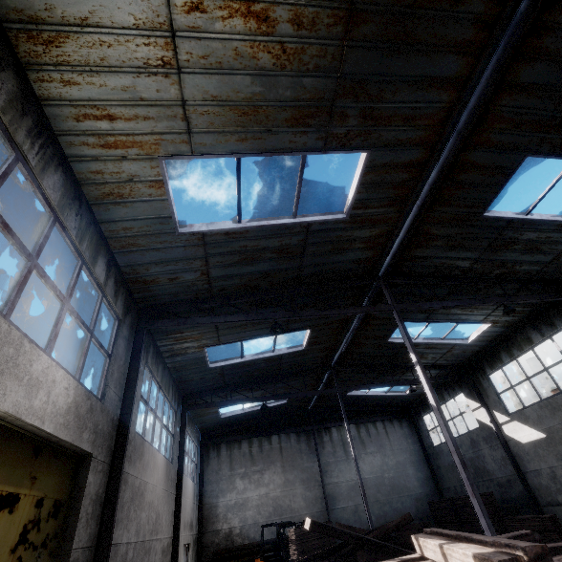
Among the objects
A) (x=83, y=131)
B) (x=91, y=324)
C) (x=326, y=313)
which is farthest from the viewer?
(x=326, y=313)

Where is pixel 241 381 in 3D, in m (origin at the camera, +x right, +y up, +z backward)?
(-2.02, -5.19, -15.93)

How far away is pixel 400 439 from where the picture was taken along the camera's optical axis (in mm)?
22787

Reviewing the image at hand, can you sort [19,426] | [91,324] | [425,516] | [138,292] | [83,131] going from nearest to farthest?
[19,426] → [83,131] → [91,324] → [138,292] → [425,516]

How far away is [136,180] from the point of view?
6.09 m

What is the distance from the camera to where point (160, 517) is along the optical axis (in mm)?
10573

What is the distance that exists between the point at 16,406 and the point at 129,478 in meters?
5.12

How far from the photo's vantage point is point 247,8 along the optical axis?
4393mm

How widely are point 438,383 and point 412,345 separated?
13.7 meters

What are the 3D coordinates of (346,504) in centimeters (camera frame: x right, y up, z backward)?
(428, -1448, -2009)

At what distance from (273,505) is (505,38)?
945 inches

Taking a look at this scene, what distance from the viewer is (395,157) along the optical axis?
7.07 m

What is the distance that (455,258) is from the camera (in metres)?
10.4

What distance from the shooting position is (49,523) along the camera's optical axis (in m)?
4.98

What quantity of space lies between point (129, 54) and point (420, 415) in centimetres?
2599

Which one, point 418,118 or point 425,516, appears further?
point 425,516

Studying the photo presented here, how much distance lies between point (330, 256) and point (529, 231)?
21.0 feet

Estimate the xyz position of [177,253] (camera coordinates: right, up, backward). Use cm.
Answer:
(-265, 70, -789)

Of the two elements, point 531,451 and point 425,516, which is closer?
point 531,451

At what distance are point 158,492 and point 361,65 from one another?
13.3 meters

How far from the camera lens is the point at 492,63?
19.0 ft

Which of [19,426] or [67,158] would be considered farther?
[67,158]

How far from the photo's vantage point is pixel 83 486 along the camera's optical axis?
225 inches
